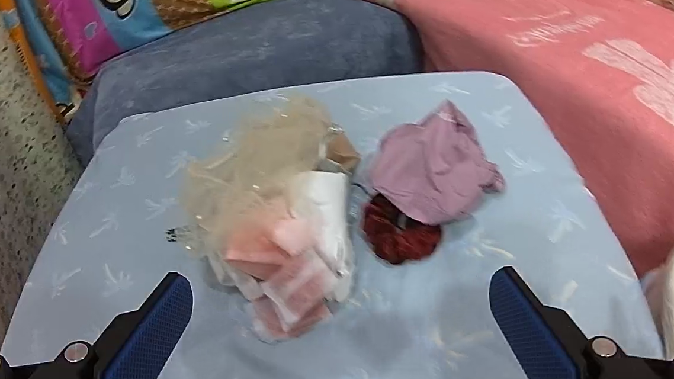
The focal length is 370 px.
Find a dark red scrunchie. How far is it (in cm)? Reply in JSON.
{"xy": [401, 231], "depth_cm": 30.2}
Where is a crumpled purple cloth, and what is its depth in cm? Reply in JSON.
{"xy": [428, 166], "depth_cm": 28.2}
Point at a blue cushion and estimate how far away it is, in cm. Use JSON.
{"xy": [262, 47], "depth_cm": 71.3}
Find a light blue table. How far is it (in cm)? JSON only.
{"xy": [541, 243], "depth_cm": 29.2}
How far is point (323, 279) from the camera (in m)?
0.251
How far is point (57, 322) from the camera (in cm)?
27.3
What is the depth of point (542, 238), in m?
0.295
